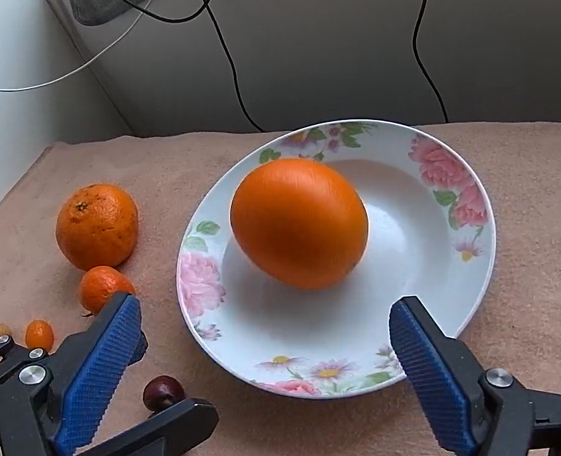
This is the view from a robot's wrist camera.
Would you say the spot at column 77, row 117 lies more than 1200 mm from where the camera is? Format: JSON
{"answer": false}
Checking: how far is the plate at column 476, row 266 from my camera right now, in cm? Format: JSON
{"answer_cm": 16.1}
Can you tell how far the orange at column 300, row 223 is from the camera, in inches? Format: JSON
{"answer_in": 6.8}
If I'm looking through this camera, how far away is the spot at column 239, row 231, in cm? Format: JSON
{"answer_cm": 18.7}
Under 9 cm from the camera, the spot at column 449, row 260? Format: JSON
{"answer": false}
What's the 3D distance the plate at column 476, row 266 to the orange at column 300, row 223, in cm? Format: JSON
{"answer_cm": 8.6}
